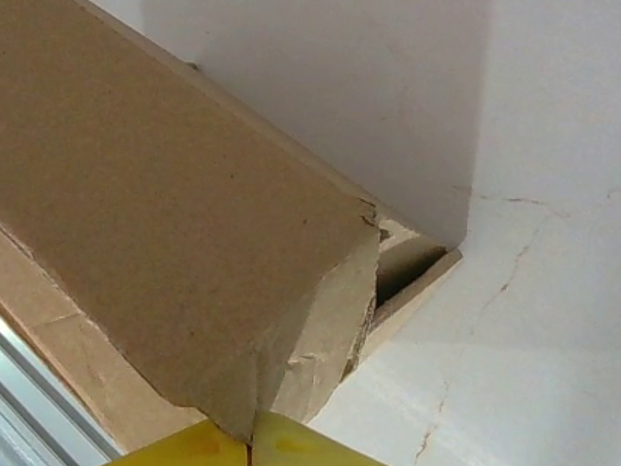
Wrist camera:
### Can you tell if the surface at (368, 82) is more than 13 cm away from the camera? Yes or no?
Yes

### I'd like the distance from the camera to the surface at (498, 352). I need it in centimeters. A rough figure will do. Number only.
25

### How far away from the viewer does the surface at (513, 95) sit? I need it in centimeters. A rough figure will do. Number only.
24

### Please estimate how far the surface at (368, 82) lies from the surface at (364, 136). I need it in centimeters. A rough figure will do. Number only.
2

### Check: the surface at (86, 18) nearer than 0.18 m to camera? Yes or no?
Yes

